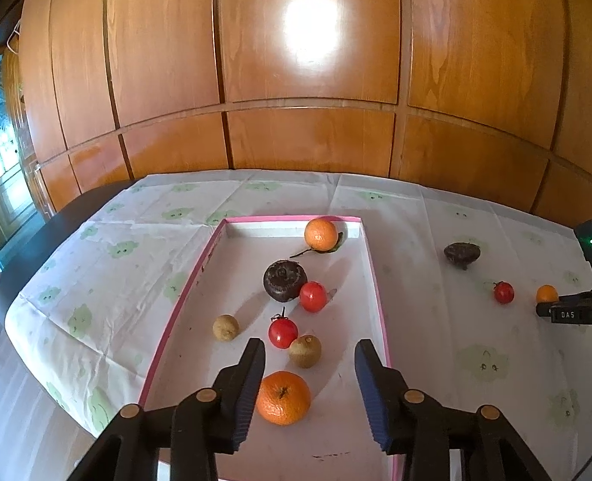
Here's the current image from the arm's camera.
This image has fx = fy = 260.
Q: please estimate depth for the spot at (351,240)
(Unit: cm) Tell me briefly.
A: Maybe 33.8 cm.
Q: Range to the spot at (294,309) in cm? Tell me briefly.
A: About 25.3 cm from the camera.
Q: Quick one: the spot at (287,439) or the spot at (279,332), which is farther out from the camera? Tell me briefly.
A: The spot at (279,332) is more distant.
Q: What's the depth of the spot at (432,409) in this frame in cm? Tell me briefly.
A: Approximately 5.9 cm.
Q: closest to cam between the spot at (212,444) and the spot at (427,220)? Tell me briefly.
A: The spot at (212,444) is the nearer one.
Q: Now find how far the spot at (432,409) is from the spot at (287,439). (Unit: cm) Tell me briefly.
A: I get 13.9 cm.
